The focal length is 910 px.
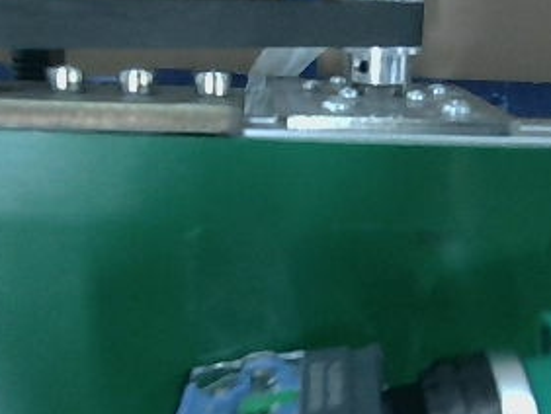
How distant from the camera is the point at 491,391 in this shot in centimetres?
16.7

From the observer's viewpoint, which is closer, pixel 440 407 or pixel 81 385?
pixel 440 407

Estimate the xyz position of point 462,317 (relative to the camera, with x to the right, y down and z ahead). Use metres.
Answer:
(0.039, 0.023, 0.188)

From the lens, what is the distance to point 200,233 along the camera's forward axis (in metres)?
0.181

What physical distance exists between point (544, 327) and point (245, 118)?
74 mm

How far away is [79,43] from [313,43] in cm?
5.0

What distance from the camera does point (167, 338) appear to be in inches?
7.35

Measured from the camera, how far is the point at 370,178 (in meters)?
0.179

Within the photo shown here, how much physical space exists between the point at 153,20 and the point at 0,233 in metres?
0.052

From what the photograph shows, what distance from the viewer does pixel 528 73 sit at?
9.68 inches

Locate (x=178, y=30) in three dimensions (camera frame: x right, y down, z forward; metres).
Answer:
(-0.020, -0.036, 0.185)

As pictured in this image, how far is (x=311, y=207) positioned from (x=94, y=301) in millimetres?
47

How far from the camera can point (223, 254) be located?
182 mm

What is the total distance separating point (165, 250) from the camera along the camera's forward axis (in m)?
0.182

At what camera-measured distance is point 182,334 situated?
0.187 metres

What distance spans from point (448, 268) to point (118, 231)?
0.067m

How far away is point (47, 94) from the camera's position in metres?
0.178

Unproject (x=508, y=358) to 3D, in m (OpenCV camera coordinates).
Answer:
(0.045, 0.029, 0.173)

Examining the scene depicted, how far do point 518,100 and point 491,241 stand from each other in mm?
76
